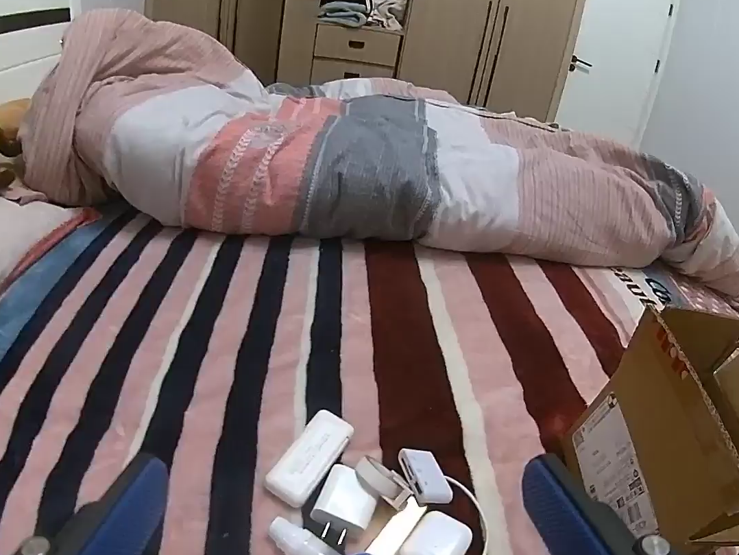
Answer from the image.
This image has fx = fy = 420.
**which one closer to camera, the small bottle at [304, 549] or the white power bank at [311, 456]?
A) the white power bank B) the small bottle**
B) the small bottle

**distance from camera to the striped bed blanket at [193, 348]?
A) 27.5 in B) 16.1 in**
B) 16.1 in

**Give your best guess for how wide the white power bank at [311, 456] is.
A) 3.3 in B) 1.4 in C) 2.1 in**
B) 1.4 in

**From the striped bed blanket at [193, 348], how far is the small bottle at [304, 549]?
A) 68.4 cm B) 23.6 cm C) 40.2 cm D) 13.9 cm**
B) 23.6 cm

